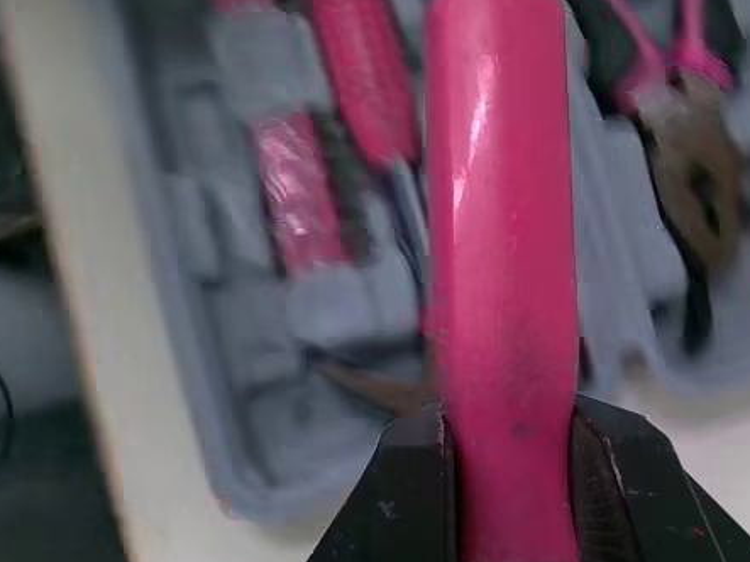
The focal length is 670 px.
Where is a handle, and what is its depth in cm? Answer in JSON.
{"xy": [503, 312], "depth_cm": 8.8}
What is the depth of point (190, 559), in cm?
20.1
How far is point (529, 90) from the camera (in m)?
0.091
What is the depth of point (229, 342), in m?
0.193
